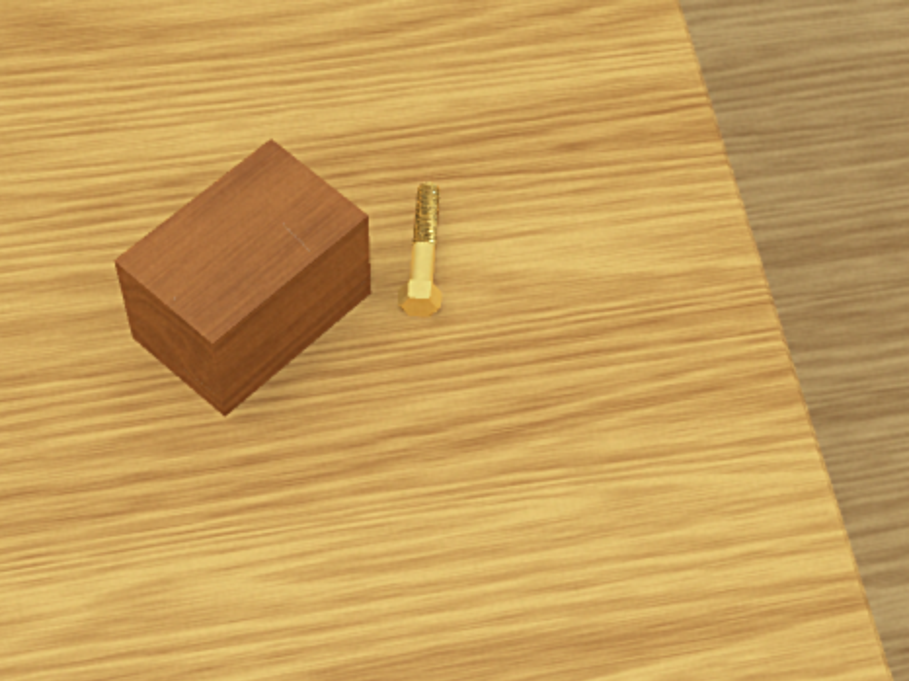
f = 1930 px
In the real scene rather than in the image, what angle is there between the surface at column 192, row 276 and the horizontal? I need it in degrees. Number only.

0

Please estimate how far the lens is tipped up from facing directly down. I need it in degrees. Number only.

33

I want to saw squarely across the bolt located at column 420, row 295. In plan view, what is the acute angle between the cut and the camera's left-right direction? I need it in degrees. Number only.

2

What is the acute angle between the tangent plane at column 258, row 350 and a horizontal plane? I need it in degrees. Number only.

90

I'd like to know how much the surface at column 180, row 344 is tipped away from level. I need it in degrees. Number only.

90

